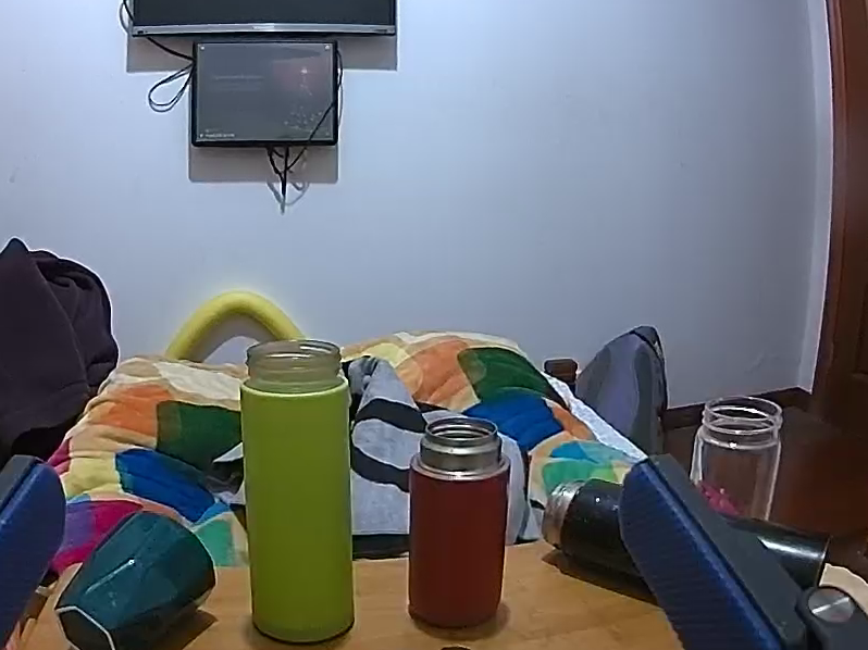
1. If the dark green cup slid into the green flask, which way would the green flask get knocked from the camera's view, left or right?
right
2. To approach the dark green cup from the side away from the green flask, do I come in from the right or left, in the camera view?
left
